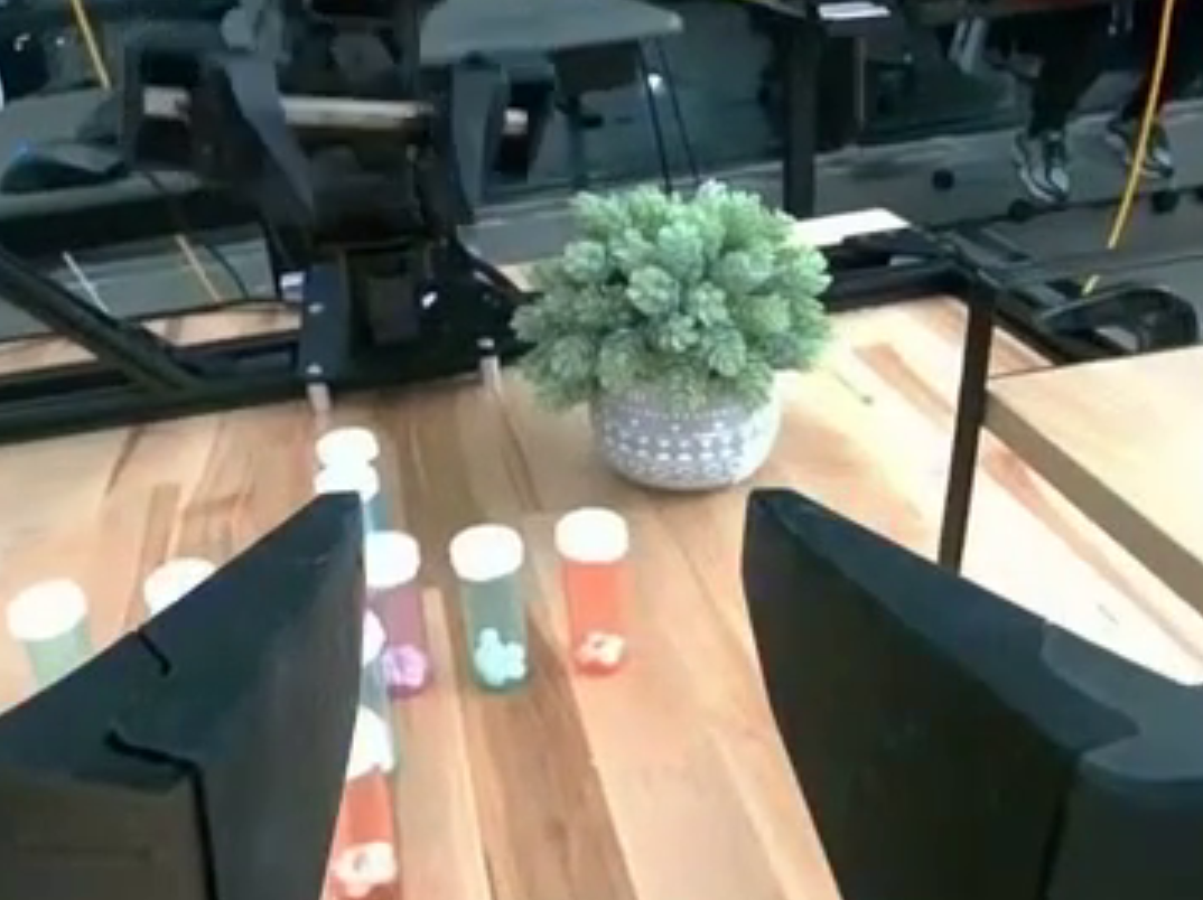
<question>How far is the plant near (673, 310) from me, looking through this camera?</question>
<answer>About 48.0 cm from the camera.</answer>
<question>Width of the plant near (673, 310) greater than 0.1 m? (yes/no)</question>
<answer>yes</answer>
